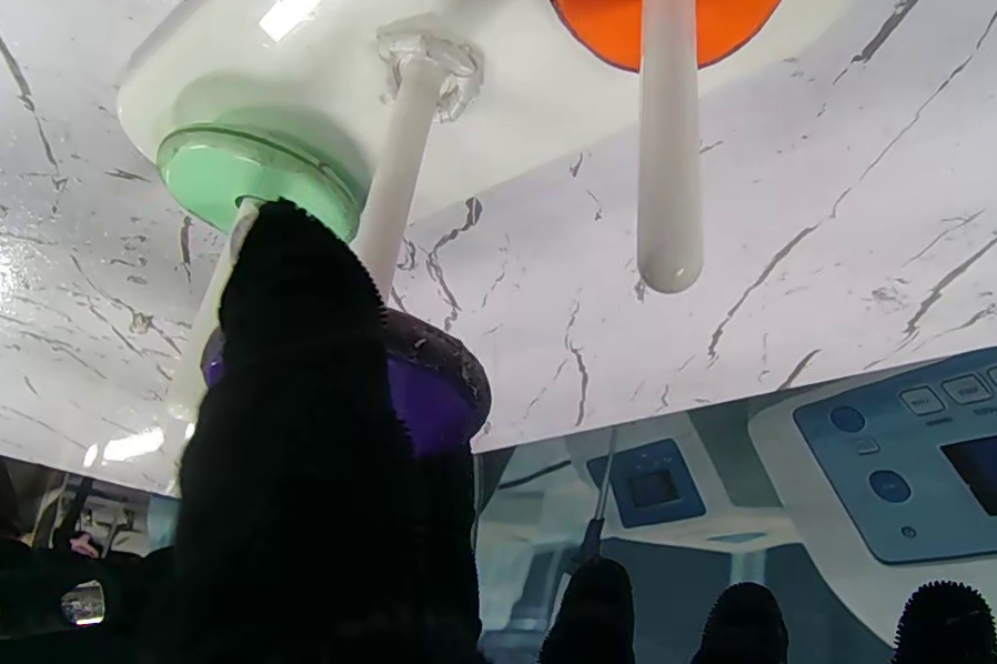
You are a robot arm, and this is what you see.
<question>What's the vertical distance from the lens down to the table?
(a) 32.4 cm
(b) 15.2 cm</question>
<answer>b</answer>
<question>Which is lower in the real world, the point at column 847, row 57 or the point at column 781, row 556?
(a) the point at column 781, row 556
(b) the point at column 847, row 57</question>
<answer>b</answer>
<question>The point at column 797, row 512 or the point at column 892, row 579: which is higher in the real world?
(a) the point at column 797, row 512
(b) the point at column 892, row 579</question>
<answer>b</answer>
